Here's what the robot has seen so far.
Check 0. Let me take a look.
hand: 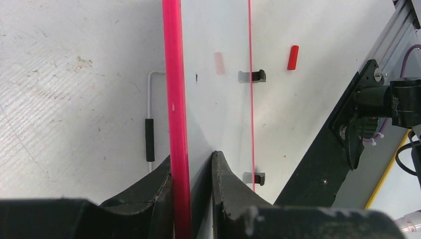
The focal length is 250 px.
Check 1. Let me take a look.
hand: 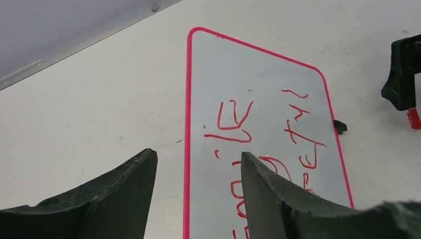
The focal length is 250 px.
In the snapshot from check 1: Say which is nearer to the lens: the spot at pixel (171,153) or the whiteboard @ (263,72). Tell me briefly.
Going with the whiteboard @ (263,72).
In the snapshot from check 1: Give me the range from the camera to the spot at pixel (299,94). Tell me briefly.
42.5 cm.
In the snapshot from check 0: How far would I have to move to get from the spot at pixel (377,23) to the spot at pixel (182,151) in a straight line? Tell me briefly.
Best guess: 62.7 cm.
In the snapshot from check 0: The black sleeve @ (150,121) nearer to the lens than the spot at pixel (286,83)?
yes
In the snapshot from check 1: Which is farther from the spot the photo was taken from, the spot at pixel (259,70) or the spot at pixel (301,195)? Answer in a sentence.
The farther one is the spot at pixel (259,70).
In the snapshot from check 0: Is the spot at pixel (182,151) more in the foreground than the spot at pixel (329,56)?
yes
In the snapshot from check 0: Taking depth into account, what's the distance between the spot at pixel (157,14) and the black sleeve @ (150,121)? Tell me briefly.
Around 13.2 cm, point to point.
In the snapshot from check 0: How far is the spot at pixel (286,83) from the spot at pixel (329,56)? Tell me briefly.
Somewhere around 12.5 cm.
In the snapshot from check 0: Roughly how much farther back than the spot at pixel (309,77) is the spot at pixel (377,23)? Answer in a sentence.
It's 10.2 cm deeper.
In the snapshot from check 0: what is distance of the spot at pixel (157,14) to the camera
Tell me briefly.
Looks like 31.0 cm.
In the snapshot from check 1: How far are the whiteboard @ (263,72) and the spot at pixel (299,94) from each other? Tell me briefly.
7.5 cm
